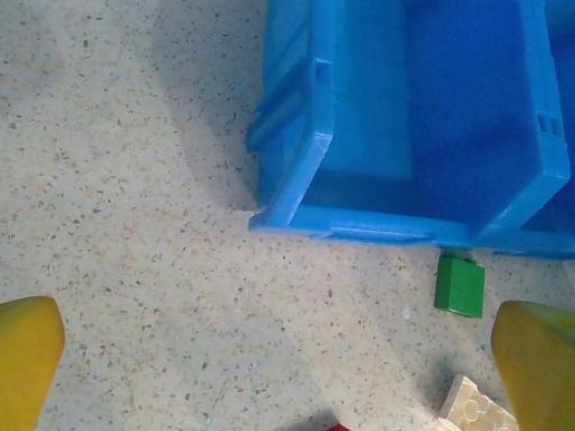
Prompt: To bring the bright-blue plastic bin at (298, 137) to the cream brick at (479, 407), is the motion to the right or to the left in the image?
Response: right

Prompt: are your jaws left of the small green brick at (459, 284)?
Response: yep

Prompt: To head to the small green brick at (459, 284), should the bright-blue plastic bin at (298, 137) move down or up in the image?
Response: down

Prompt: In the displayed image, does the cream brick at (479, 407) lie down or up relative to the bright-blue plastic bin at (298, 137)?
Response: down

